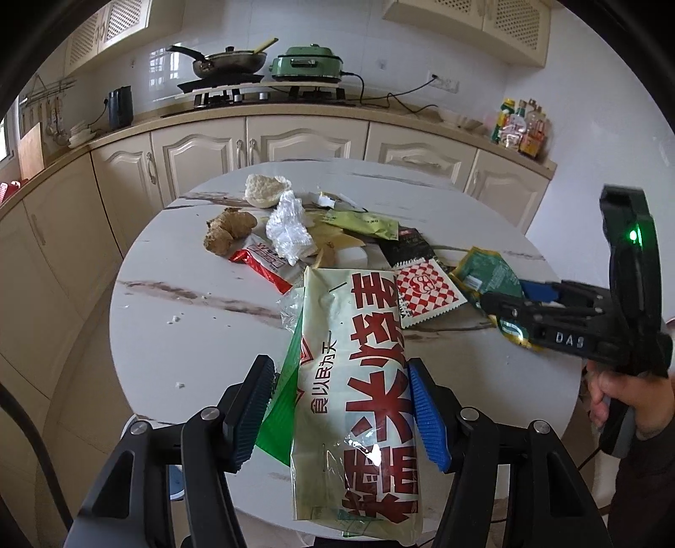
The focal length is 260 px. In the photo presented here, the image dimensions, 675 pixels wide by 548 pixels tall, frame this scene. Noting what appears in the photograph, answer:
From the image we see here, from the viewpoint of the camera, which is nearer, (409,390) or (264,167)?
(409,390)

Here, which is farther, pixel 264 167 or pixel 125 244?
pixel 125 244

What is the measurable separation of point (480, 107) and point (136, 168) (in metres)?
1.819

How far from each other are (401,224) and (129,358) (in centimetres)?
40.1

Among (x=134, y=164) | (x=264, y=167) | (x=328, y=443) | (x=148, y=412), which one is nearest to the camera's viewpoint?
(x=328, y=443)

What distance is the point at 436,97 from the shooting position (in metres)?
1.133

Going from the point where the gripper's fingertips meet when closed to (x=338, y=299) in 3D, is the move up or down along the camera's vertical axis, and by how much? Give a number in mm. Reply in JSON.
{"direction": "up", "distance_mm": 34}

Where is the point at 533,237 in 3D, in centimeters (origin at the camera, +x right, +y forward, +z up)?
(90.8, 101.1, 28.1)

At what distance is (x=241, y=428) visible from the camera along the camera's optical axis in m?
0.074

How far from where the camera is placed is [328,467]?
89 mm

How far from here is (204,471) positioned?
52 mm

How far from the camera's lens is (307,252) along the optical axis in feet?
0.785

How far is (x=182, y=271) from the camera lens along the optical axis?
26.7 centimetres

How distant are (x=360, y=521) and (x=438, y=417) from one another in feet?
0.160

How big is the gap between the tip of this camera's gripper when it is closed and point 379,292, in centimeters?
4.4

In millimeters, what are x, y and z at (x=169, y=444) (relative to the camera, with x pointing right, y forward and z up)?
(-53, 64, -46)

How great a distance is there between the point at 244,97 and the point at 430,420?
131.1cm

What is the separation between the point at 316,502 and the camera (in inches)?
3.20

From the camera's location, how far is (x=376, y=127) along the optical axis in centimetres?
82.6

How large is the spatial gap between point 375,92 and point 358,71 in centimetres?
15.2

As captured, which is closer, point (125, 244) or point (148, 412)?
point (148, 412)

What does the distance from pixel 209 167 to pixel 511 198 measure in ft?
4.238

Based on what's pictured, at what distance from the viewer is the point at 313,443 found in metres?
0.096

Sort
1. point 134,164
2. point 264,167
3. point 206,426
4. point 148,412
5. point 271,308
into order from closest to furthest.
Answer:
point 206,426 → point 148,412 → point 271,308 → point 264,167 → point 134,164

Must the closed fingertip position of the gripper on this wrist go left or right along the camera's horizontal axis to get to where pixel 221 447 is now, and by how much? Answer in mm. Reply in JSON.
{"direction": "left", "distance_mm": 34}

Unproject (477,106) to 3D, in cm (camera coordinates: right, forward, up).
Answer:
(80.4, 113.2, 110.5)

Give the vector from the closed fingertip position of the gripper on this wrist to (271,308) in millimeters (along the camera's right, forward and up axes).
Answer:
(-61, 116, 25)
